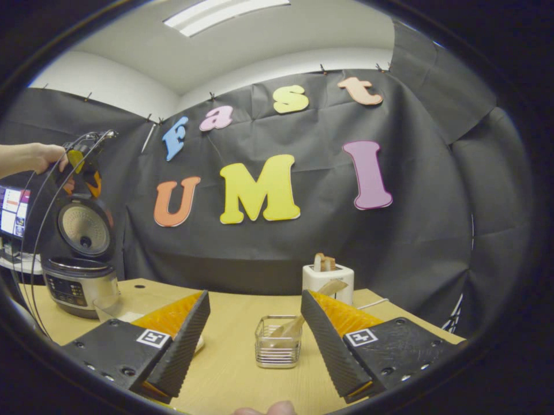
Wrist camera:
Input: Need depth of pixel (312, 200) from the camera. A rough figure will do. Tell me briefly.
Output: Roughly 72 cm.
Input: how far between pixel (403, 256) and pixel (220, 351)
A rough figure will do. Tell me briefly.
Output: It comes to 67 cm.
Input: What distance separates pixel (148, 135) from the camera? A rough figure will do. Tell me briefly.
Output: Roughly 119 cm from the viewpoint.
Input: What is the distance between the camera and pixel (228, 314)? A rough figure will do. Tell me briefly.
Output: Around 48 cm.
